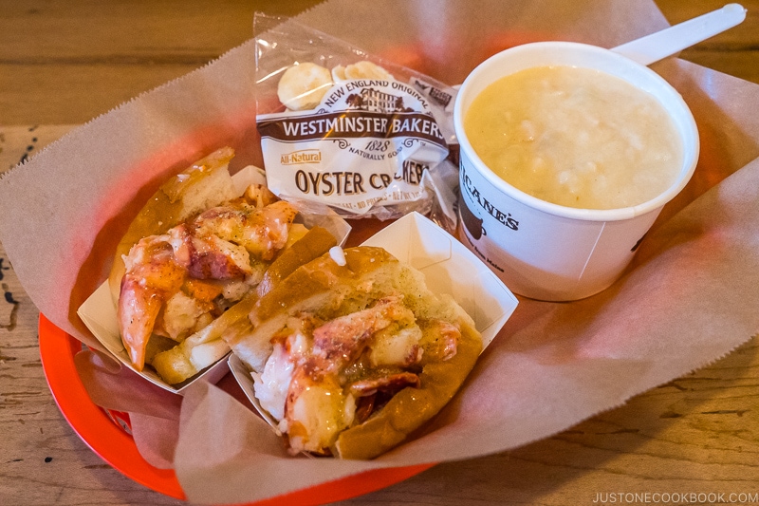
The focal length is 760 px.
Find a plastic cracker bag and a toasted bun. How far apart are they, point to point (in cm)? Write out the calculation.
Plastic cracker bag: pixel (348, 124), depth ≈ 37.0 cm
Toasted bun: pixel (353, 298), depth ≈ 30.7 cm
Gap across the image ≈ 8.1 cm
Depth gap = 37.0 - 30.7 = 6.3 cm
Distance = √(gap across the image² + depth gap²) = √(8.1² + 6.3²) = 10.3 cm
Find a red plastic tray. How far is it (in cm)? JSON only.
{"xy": [127, 450], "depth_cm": 29.1}
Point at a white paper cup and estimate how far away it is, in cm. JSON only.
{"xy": [546, 226], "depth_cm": 30.2}
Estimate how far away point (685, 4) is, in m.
0.477
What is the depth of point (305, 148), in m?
0.368
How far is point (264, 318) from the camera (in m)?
0.291
